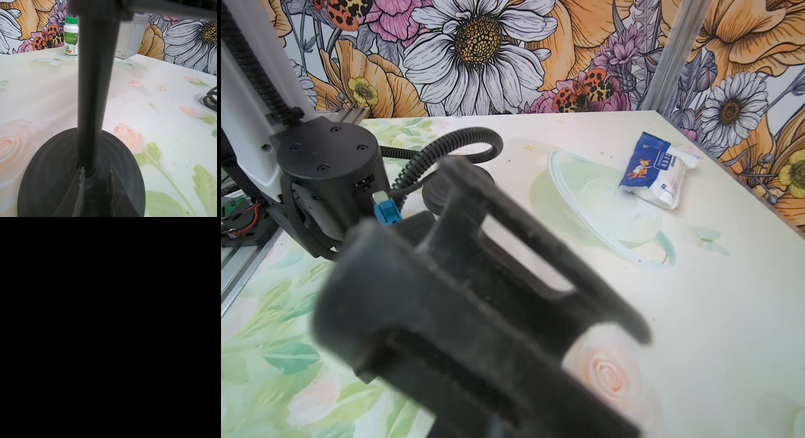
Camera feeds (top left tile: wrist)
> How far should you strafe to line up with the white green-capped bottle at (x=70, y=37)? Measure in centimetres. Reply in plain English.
Relative to the jaws, the side-to-side position of the white green-capped bottle at (x=70, y=37) is 8.6 centimetres to the left.
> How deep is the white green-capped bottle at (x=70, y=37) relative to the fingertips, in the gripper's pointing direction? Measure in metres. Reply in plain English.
Only counting the approach direction, the white green-capped bottle at (x=70, y=37) is forward of the fingertip plane by 0.377 metres.
